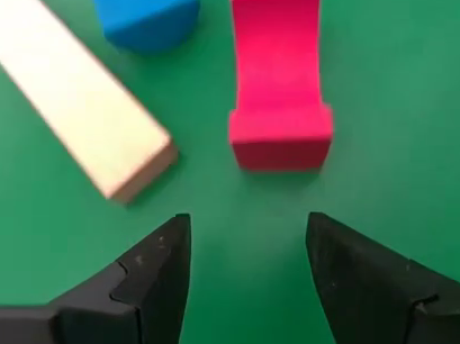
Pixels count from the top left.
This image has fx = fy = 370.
### In the photo, is the pink arch-shaped block at (277,78) further right or further left than the blue block at (146,6)? Return JSON.
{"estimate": "right"}

### i'm wondering: would 10 centimeters forward take the fingertips past the blue block at (146,6)? Return JSON.
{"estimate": true}

### Is the cream bar found to the left or right of the pink arch-shaped block at (277,78) in this wrist-cam image? Return JSON.
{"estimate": "left"}

### In the image, does the cream bar appear up or down from the blue block at (146,6)? Return JSON.
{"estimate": "down"}

### Which vertical direction, in this photo, should the gripper move to close the distance between itself and the pink arch-shaped block at (277,78)? Return JSON.
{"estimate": "up"}

